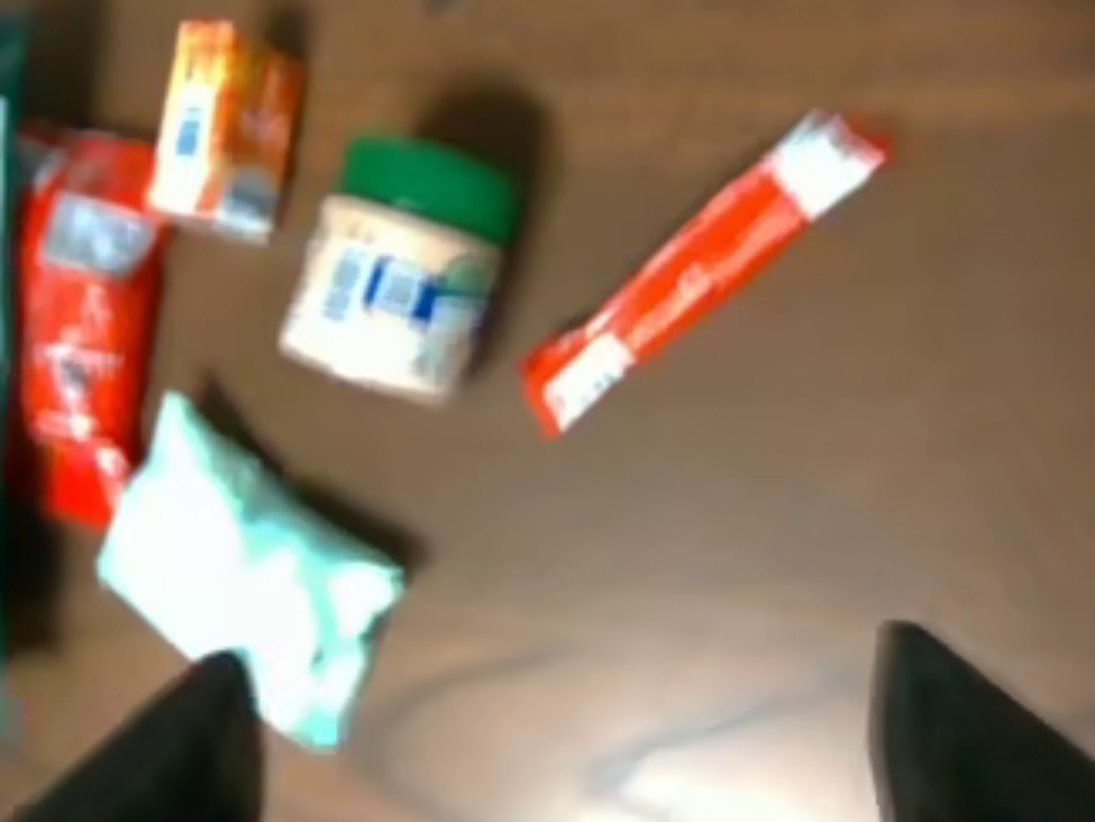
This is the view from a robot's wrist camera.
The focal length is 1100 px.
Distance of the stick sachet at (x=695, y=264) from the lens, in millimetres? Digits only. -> 376
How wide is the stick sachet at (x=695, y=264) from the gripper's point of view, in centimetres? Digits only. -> 2.9
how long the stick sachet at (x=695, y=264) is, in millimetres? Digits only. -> 152
